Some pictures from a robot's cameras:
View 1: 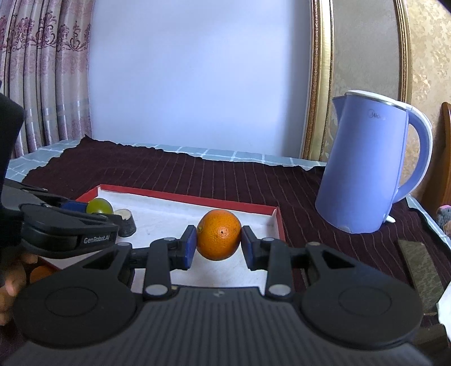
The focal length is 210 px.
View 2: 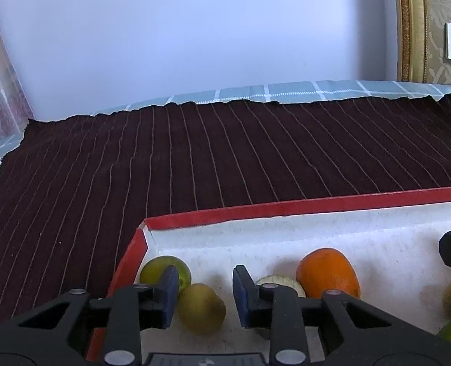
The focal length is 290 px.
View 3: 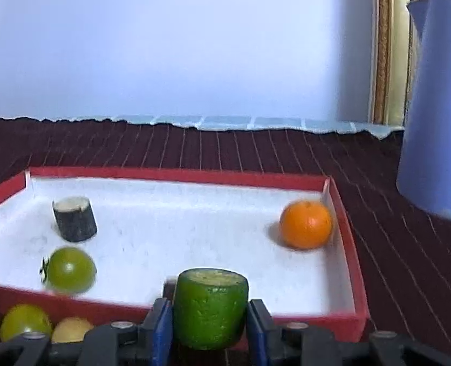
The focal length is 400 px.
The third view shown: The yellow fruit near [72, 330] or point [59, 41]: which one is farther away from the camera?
point [59, 41]
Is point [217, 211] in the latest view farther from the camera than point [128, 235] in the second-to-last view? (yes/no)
yes
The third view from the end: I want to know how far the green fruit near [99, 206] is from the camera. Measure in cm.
approximately 19.6 cm
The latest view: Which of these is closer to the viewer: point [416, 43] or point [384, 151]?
point [384, 151]
